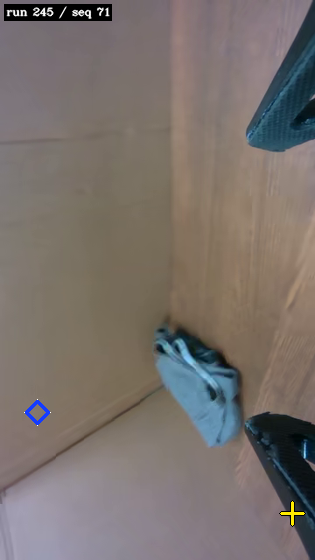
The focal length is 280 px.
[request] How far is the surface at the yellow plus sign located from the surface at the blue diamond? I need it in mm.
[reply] Estimated: 890 millimeters.
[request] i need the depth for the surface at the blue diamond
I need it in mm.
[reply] Roughly 804 millimeters.
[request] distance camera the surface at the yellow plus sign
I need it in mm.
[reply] Approximately 61 millimeters.
